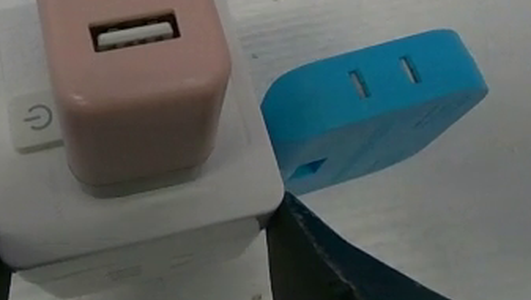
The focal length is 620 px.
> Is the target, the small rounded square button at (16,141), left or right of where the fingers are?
left
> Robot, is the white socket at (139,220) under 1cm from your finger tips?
Nope
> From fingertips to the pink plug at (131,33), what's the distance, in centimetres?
6.8
